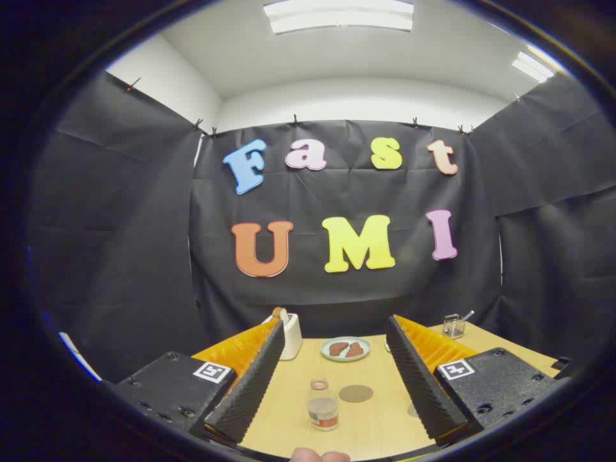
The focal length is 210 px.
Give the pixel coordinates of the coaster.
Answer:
[356,393]

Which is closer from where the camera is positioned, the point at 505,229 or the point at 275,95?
the point at 505,229

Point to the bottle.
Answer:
(323, 405)

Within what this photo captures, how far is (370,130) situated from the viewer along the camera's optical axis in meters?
1.162

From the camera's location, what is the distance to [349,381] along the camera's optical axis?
1.533 ft

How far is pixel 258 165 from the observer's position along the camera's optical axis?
115.1 cm

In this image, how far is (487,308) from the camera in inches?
31.80

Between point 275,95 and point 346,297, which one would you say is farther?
point 275,95

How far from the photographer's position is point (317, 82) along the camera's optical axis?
1562 millimetres

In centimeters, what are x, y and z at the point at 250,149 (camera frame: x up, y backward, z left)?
(58.3, -119.1, 37.0)

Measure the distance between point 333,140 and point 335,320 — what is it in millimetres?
1146

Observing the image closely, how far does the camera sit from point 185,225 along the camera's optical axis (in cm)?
101.7

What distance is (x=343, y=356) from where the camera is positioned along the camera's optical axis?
62.4 centimetres

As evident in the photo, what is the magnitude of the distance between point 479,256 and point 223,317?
4.808 feet

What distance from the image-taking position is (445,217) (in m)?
0.965

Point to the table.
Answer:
[378,423]

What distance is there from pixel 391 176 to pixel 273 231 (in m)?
0.725

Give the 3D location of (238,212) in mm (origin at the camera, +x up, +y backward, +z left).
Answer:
(114, -1086, 375)

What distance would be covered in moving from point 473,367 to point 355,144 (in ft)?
4.253
